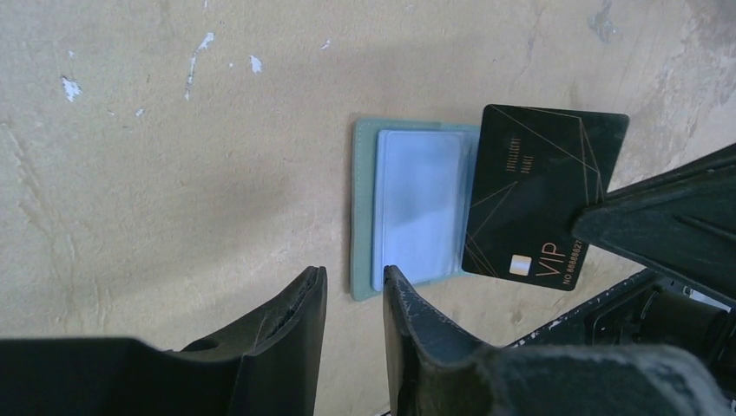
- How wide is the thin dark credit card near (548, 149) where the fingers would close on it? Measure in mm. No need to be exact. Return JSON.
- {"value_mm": 51}
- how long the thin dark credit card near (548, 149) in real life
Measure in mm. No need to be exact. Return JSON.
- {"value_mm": 80}
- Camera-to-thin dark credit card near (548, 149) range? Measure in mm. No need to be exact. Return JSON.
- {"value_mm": 156}
